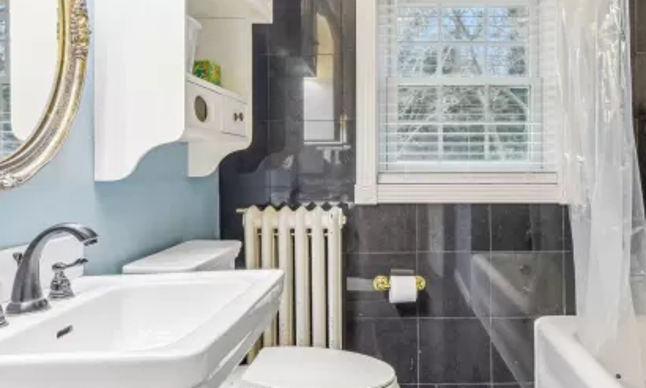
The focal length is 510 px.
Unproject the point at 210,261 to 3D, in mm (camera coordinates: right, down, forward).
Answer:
(-341, 207, 1704)

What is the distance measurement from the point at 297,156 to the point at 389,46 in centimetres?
64

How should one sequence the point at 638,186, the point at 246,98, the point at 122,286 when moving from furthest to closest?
1. the point at 246,98
2. the point at 638,186
3. the point at 122,286

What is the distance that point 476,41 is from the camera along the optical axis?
7.18ft

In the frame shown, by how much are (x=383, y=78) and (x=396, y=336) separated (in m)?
1.13

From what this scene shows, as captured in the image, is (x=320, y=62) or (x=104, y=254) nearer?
(x=104, y=254)

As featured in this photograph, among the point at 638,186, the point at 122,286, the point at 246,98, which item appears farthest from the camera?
the point at 246,98

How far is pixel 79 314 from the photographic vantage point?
1.21m

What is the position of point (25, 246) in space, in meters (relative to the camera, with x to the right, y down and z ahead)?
(-0.65, 0.11, 1.26)

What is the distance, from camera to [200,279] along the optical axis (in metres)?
1.41

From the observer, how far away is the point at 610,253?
1.66 m

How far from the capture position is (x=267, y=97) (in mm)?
2253

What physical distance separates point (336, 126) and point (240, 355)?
1.33 meters

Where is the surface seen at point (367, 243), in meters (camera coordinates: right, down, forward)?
(0.21, 0.21, 2.22)

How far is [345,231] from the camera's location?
2238mm

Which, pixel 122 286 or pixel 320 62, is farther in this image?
pixel 320 62

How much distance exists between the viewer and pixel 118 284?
1358mm

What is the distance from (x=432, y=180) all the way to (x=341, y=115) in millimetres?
485

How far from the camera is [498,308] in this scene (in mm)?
2159

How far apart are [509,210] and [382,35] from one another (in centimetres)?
95

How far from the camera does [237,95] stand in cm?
191

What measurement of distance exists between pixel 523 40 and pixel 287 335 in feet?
5.37
